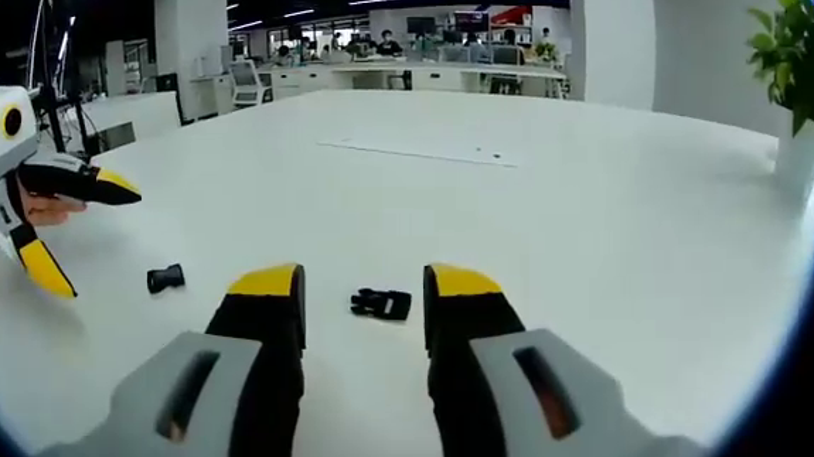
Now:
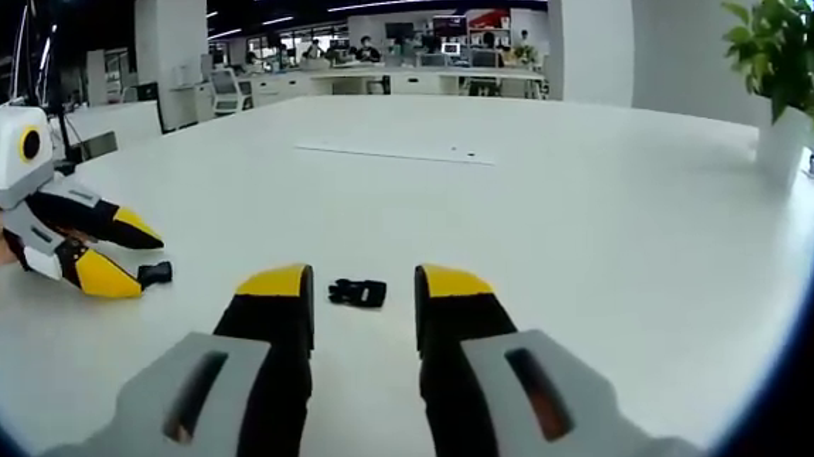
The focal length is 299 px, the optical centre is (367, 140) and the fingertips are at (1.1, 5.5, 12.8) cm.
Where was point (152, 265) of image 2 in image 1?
[162, 269]
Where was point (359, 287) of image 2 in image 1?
[382, 297]
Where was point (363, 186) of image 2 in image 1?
[383, 186]
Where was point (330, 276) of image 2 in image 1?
[350, 284]
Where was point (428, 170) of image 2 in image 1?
[449, 171]
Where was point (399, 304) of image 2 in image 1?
[418, 312]
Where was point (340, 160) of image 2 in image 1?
[357, 158]
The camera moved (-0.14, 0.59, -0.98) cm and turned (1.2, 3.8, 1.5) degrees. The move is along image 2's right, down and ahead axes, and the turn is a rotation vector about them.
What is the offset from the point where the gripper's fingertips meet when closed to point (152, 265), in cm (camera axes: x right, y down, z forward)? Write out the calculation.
Same point in image 1: (162, 269)
Lens distortion: too large to triangulate
Estimated depth ≈ 16.8 cm
Right of the camera ≈ -16.3 cm
Down from the camera ≈ 9.5 cm
Offset = (right, down, depth) - fingertips = (-16.3, 9.5, 16.8) - (1.1, 5.5, 12.8) = (-17.4, 4.0, 4.0) cm
If I closed now, would that point be between the fingertips? no
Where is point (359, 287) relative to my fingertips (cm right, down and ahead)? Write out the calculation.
Same point in image 1: (382, 297)
Lens distortion: too large to triangulate
Estimated depth ≈ 15.3 cm
Right of the camera ≈ -0.4 cm
Down from the camera ≈ 8.2 cm
Offset = (right, down, depth) - fingertips = (-0.4, 8.2, 15.3) - (1.1, 5.5, 12.8) = (-1.5, 2.7, 2.5) cm
If I closed now, would that point be between the fingertips? no
